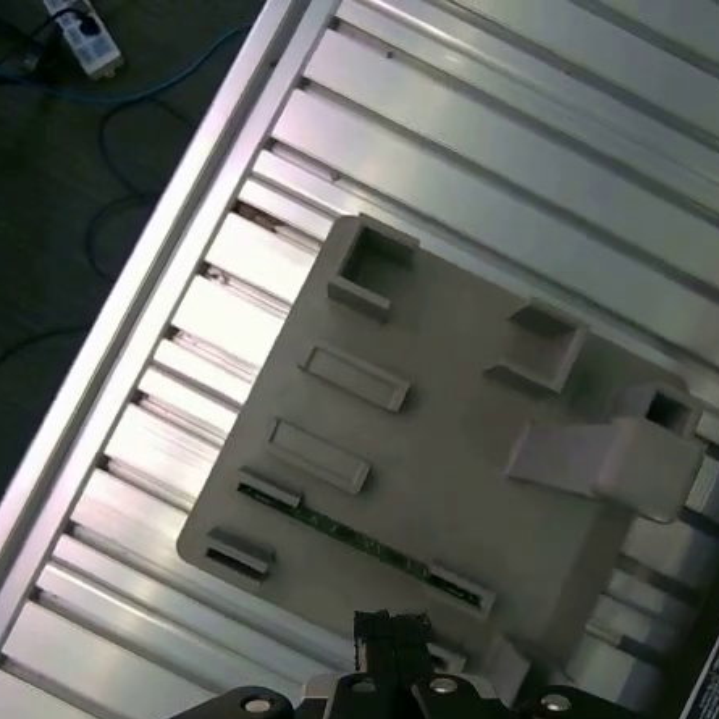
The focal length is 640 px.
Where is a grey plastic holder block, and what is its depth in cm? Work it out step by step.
Location: (327, 362)
Edges: (307, 354), (403, 398)
Span in pixels = sqrt((403 - 307)^2 + (398 - 354)^2) = 106 px
Actual span: about 5.6 cm
Depth = focal length * actual span / span in pixels = 640 * 5.6 / 106 = 33.8 cm
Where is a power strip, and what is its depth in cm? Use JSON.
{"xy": [97, 52], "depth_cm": 117.2}
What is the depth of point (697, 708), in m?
0.332
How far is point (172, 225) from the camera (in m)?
0.354
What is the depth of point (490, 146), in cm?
36.0
